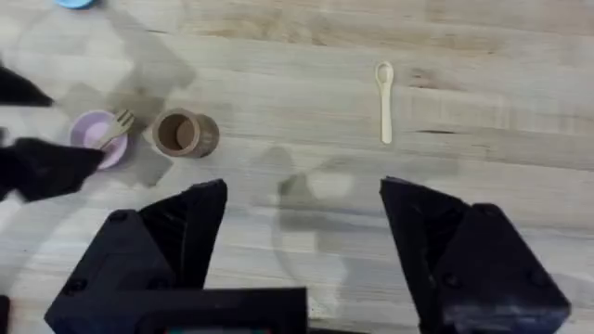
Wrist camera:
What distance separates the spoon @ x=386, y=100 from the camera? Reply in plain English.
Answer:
As far as I can tell, the spoon @ x=386, y=100 is 0.460 m from the camera.
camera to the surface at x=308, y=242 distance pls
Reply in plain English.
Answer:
The camera sees the surface at x=308, y=242 at a depth of 0.458 m.
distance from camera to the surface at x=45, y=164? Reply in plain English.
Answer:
As far as I can tell, the surface at x=45, y=164 is 0.305 m from the camera.
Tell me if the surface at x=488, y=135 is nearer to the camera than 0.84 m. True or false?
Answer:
true
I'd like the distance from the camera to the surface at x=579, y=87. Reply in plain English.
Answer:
Looking through the camera, the surface at x=579, y=87 is about 0.462 m away.
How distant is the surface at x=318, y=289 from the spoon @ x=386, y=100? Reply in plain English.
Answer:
The actual distance between the spoon @ x=386, y=100 and the surface at x=318, y=289 is close to 0.270 m.
